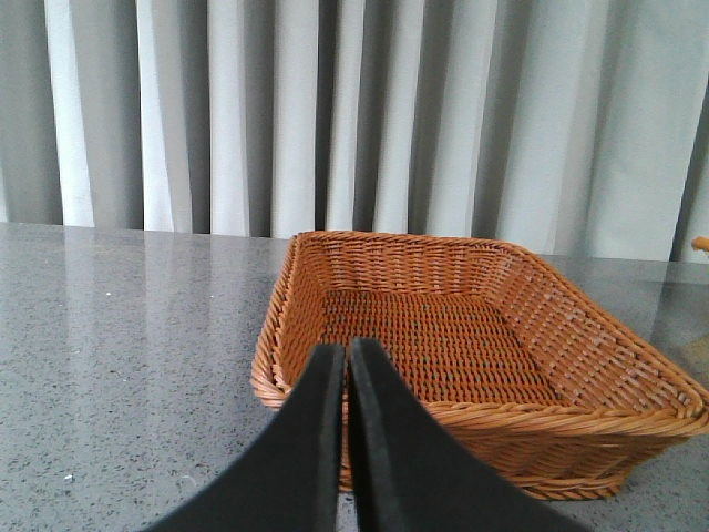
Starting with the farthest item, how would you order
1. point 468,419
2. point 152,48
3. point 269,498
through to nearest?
1. point 152,48
2. point 468,419
3. point 269,498

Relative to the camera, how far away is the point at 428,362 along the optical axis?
1.387 feet

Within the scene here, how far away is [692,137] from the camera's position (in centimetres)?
74.5

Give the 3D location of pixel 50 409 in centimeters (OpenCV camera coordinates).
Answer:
(-19.7, 10.9, 35.5)

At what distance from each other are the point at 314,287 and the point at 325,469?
0.445 m

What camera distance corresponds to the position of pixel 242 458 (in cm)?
7.2

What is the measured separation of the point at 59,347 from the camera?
0.435 m

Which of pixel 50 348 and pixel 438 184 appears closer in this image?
pixel 50 348

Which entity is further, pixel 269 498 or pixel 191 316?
pixel 191 316

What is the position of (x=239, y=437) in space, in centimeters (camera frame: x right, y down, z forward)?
(-7.2, 12.1, 33.9)

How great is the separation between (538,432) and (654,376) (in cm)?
10.4

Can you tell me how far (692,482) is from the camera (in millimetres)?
327

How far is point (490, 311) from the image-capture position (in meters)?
0.527

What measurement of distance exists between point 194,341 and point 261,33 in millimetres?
464

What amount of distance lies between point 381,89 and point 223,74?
0.216 meters

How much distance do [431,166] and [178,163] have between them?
356 millimetres

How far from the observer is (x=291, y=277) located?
1.397 feet

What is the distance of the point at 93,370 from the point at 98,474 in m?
0.122

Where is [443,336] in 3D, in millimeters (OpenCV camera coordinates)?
(76, 81, 466)

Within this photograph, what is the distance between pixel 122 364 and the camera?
16.37 inches

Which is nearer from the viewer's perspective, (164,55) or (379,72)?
(164,55)

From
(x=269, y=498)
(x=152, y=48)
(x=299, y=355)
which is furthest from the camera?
(x=152, y=48)

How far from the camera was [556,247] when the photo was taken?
79.9 centimetres
